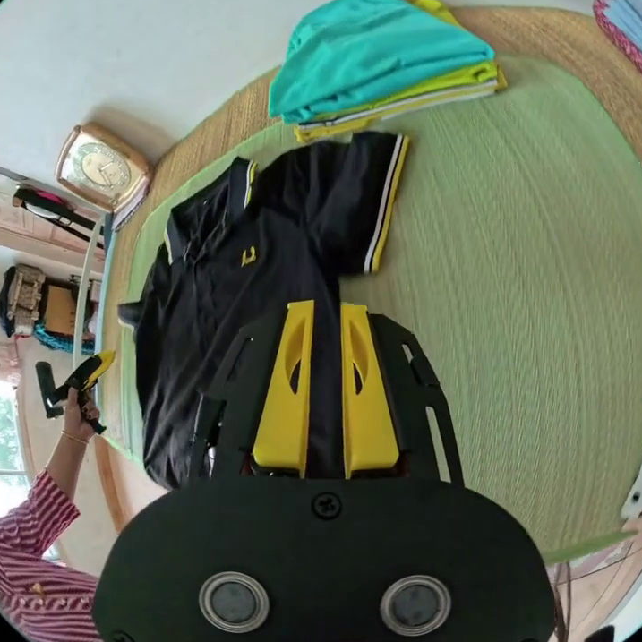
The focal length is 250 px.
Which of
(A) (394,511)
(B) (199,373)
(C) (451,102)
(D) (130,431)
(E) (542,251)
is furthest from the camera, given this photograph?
(D) (130,431)

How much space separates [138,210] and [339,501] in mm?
967

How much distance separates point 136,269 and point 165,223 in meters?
0.172

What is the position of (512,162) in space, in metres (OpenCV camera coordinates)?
(0.212, -0.174, 0.193)

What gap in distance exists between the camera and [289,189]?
32.2 cm

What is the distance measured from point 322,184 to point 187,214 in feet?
1.057

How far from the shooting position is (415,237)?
0.245 meters

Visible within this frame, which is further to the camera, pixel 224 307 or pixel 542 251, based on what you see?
pixel 224 307

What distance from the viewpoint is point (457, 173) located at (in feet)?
0.737

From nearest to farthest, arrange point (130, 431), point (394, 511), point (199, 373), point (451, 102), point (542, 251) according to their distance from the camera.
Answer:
point (394, 511) < point (542, 251) < point (451, 102) < point (199, 373) < point (130, 431)

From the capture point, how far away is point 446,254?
22.6cm

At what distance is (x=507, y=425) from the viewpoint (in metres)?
0.178

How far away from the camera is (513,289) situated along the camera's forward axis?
0.626 feet

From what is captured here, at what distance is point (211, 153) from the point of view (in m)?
0.471

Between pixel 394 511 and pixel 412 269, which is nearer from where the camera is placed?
pixel 394 511

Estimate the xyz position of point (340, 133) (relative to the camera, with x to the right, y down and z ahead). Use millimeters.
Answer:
(27, -275, 307)

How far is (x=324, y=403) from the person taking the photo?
265 mm

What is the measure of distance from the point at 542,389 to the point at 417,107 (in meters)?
0.363

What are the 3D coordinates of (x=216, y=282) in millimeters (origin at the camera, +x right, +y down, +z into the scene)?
(-167, -61, 377)

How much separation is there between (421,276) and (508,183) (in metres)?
0.146

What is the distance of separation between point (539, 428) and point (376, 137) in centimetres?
36.0

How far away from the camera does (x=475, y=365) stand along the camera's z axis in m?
0.202
